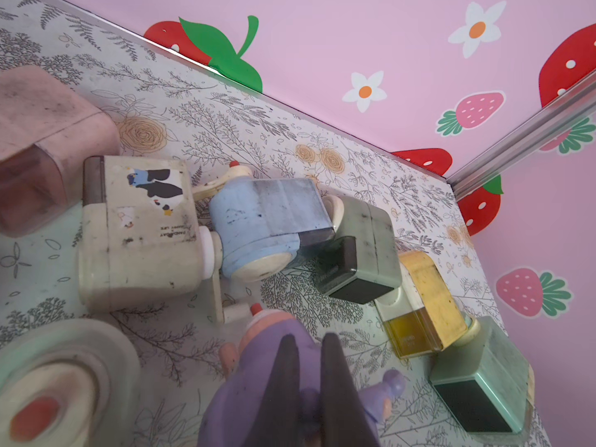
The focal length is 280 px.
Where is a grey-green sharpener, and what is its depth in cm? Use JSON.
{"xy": [481, 374], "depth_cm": 23.3}
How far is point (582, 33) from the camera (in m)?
0.337
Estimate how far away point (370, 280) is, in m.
0.227
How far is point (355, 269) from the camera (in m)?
0.220
